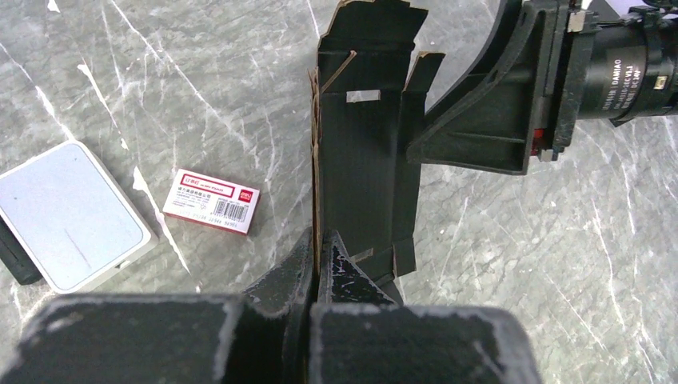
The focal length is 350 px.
the red-and-white carton seen at (211, 203) real-world length - 0.07 metres
the red-and-white carton seen at (211, 203) physical width - 0.04 metres
the silver-grey case seen at (69, 213) ↔ the red-and-white carton seen at (211, 203) distance - 0.10 metres
